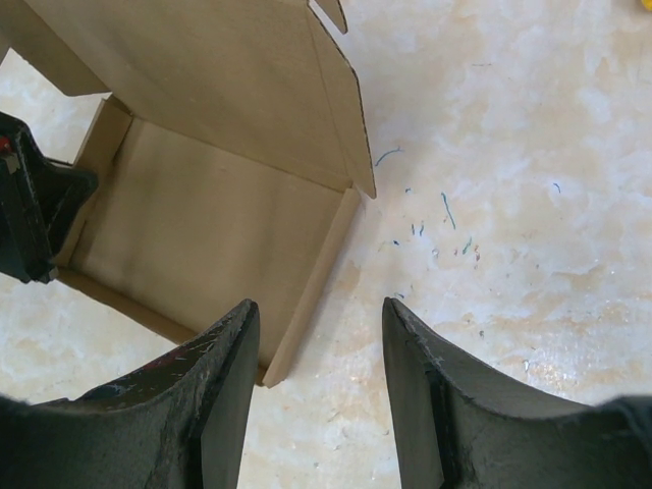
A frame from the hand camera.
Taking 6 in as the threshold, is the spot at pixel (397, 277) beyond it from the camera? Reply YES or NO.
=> YES
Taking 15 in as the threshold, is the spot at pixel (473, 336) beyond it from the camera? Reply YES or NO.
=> NO
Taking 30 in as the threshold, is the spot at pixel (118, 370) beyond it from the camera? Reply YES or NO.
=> NO
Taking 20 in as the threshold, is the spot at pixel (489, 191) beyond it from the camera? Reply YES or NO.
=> NO
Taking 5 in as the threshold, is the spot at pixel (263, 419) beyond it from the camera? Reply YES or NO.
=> YES
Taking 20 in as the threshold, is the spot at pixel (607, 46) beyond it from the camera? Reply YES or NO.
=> NO
